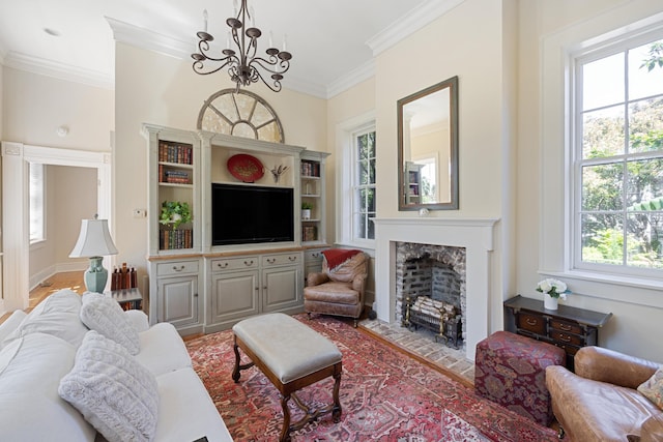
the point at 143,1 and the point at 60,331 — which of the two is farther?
the point at 143,1

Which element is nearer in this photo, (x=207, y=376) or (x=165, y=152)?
(x=207, y=376)

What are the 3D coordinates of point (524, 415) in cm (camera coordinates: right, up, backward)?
(127, -128, -189)

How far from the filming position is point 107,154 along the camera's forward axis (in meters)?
4.25

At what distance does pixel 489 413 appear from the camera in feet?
6.33

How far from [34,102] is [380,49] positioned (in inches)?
180

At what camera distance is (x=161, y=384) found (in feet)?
4.87

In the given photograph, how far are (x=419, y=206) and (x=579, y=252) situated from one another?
1395mm

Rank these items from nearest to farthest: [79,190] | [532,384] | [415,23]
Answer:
1. [532,384]
2. [415,23]
3. [79,190]

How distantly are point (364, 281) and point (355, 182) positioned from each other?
5.33 ft

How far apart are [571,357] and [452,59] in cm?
269

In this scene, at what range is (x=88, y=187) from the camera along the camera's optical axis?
683 centimetres

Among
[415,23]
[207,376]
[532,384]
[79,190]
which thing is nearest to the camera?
[532,384]

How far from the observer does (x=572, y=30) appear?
2.25 meters

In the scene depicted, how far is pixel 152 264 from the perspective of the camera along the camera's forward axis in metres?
3.06

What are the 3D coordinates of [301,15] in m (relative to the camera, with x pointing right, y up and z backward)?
(-0.31, 2.16, -3.00)

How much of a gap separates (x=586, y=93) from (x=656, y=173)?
2.59 ft

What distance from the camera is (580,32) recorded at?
2215 millimetres

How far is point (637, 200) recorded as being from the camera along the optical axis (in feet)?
6.89

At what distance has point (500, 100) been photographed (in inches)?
95.5

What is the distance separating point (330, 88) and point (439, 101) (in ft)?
7.59

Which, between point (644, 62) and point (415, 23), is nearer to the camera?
point (644, 62)

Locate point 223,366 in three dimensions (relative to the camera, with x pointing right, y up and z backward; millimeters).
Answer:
(-967, -1305, -2562)
